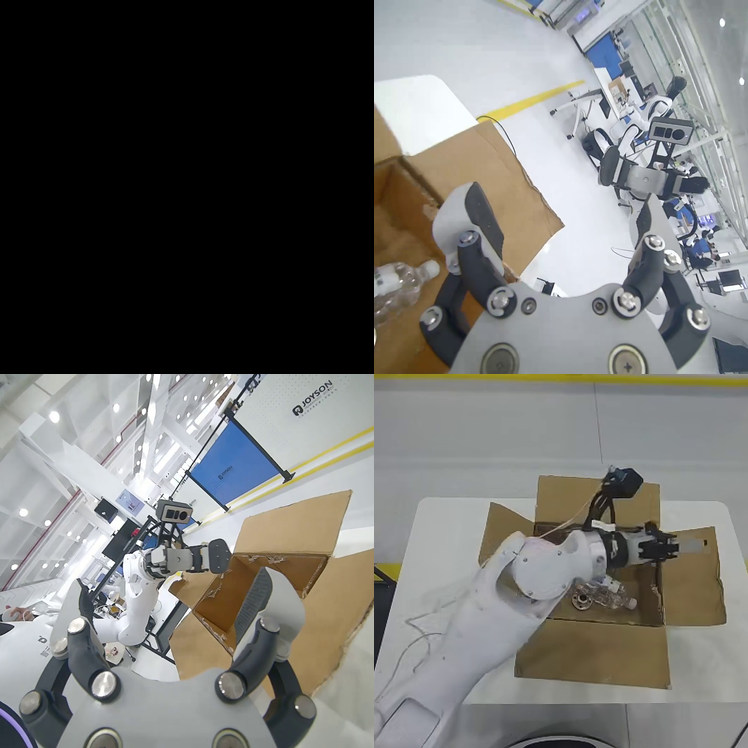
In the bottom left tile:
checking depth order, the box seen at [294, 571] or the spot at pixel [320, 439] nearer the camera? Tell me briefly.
The box seen at [294, 571] is closer.
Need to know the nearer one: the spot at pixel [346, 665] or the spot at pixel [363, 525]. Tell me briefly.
the spot at pixel [346, 665]
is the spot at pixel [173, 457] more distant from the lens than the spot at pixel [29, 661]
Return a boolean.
true
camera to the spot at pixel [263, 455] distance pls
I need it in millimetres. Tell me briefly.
Approximately 2305 mm.
